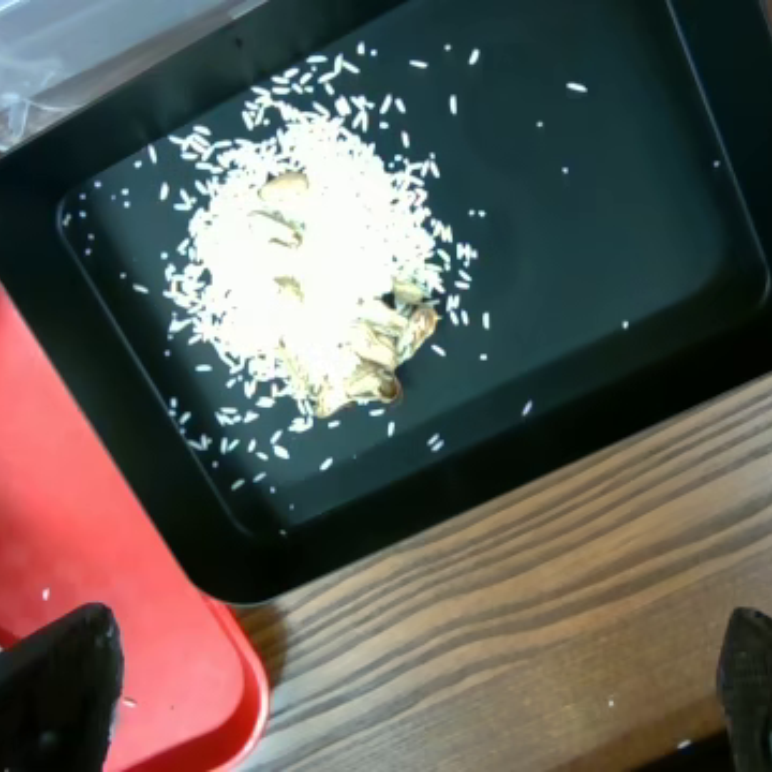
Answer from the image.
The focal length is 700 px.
- the black tray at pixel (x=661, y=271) lateral side relative to the gripper: Right
- the black tray distance from lens: 27.6 centimeters
